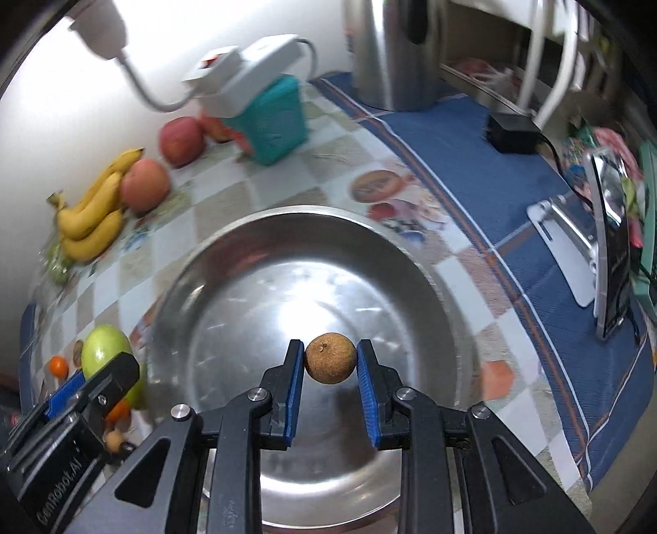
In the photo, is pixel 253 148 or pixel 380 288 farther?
pixel 253 148

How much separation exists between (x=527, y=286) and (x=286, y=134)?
276 mm

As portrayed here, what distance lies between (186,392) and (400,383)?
0.17 m

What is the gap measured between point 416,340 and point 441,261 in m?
0.07

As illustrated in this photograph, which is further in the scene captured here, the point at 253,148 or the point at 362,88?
the point at 362,88

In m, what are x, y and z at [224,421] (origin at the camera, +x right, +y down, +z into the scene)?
(-0.031, 0.042, 0.063)

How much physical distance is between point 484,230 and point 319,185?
0.16 meters

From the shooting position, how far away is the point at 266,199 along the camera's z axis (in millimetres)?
235

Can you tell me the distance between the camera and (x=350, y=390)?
0.528ft

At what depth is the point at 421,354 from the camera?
15.5 cm

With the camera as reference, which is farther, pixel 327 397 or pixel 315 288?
pixel 315 288

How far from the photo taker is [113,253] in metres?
0.26

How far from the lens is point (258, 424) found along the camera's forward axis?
68mm

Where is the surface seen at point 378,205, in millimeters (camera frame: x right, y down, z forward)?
(45, -67, 211)

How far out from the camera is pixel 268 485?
13.7cm

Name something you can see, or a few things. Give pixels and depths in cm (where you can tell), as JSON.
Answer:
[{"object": "stand", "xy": [579, 224]}, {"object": "small brown round fruit", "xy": [331, 366], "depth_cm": 10.7}]

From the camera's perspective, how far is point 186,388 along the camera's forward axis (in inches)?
6.77

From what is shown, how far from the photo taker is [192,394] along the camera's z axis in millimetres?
172
